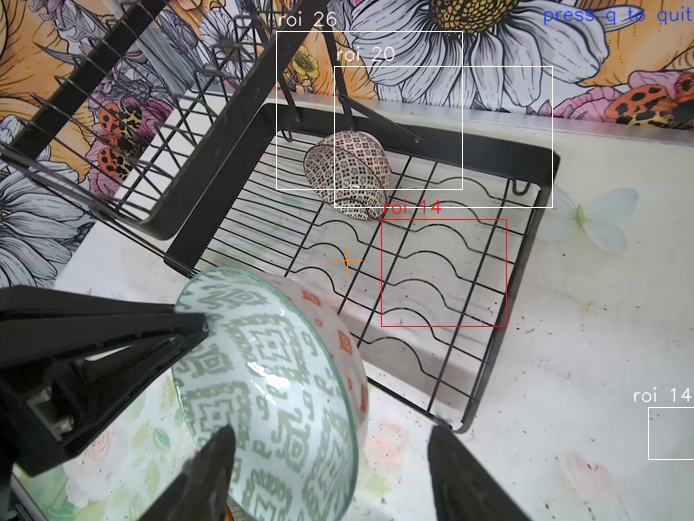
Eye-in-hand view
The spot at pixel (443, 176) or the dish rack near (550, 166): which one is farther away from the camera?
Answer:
the spot at pixel (443, 176)
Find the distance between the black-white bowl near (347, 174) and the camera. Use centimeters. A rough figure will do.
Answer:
35 centimetres
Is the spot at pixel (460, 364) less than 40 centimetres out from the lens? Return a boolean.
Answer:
true
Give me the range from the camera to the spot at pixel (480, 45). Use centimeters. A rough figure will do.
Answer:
40 centimetres
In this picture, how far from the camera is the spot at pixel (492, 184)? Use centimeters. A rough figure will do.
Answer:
37 centimetres
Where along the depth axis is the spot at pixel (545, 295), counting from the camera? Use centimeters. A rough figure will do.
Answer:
33 centimetres
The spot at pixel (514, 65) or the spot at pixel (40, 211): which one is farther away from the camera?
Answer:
the spot at pixel (40, 211)
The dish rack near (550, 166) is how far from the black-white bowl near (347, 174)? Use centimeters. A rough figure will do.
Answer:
21 centimetres
